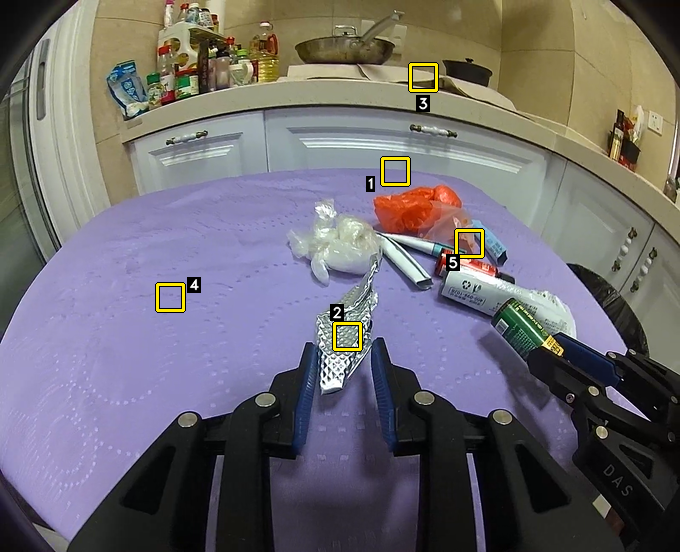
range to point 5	8.9 in
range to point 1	16.8 in
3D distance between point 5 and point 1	10.2 in
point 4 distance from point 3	26.8 in
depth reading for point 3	18.4 in
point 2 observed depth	4.8 in
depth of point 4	7.1 in
